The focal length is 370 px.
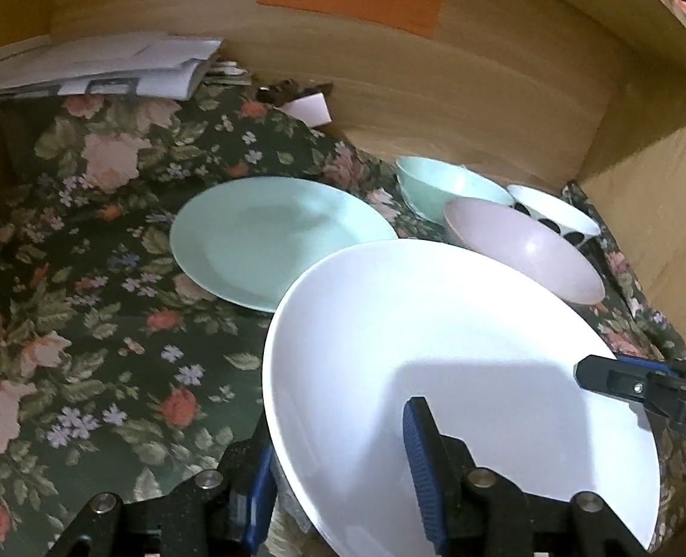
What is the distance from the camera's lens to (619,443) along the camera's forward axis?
124mm

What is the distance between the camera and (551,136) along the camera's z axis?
45.2cm

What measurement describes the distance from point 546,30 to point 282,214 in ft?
1.392

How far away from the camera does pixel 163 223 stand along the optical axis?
277 mm

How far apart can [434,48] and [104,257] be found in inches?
16.03

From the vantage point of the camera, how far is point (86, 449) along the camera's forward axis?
12.3 cm

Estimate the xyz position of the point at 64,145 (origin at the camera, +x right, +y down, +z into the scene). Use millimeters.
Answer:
(-223, -114, 218)

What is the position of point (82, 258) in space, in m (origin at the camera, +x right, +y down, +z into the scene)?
(-0.195, -0.020, 0.225)

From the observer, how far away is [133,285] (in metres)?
0.217

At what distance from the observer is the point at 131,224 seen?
0.875 feet

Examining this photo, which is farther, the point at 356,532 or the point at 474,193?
the point at 474,193

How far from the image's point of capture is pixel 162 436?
0.142 m

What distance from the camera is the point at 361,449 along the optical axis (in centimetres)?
11.4

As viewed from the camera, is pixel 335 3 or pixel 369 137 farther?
pixel 369 137

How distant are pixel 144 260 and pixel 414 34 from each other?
37.1cm

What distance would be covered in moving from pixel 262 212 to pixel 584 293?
0.960 ft

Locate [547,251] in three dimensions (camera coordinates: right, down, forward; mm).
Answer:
(199, -30, 319)

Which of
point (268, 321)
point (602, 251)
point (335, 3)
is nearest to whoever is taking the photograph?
point (268, 321)

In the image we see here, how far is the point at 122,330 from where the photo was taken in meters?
0.186

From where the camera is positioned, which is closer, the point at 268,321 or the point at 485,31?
the point at 268,321

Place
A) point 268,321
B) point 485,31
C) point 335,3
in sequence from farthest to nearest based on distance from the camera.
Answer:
point 485,31 → point 335,3 → point 268,321

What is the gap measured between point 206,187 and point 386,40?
0.261 meters

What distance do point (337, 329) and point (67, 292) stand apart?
0.191 meters
